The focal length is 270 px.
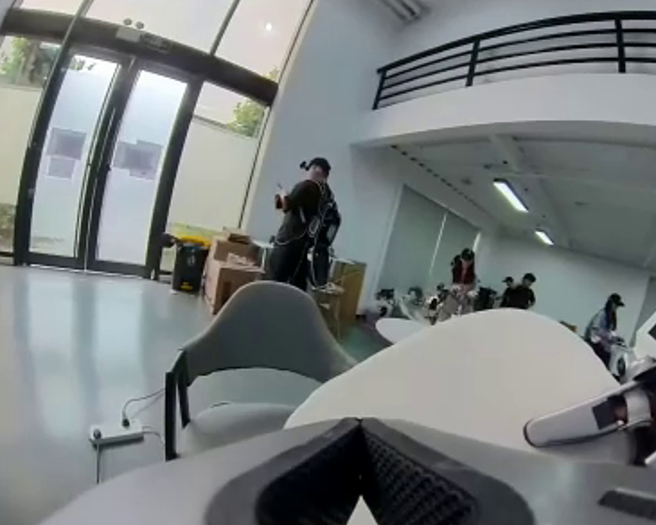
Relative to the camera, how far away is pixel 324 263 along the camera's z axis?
8.590 ft

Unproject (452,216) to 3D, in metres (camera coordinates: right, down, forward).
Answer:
(2.537, -0.987, 5.245)

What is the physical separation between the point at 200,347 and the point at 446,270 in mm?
5662

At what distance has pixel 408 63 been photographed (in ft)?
10.65

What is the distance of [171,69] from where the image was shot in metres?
2.65

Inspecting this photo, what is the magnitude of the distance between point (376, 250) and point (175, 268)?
2.90 metres

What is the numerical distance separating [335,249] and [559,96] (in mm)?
3114

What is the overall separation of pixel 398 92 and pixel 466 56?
102.6 cm

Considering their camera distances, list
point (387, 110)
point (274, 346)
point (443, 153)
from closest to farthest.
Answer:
point (274, 346)
point (387, 110)
point (443, 153)

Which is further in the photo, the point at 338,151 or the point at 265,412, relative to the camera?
the point at 338,151

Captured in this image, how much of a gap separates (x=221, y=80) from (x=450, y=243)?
4.93 metres

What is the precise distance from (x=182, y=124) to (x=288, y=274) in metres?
2.21

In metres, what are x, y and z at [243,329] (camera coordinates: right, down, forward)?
(-0.253, 0.197, 0.779)

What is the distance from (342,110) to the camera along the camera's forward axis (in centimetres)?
354.6

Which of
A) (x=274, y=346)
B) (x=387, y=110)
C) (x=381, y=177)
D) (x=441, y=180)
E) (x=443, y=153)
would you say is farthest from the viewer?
(x=441, y=180)

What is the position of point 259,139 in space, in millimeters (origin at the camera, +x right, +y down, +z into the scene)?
(-896, -1598, 3391)

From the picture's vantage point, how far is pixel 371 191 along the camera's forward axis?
4.06m

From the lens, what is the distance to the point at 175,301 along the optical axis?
259.6 cm

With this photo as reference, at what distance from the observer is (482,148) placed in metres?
3.01

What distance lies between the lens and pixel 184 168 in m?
3.02

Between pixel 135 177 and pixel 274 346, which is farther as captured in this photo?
pixel 135 177

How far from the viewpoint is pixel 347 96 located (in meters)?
3.54

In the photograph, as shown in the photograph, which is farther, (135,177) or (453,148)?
(453,148)
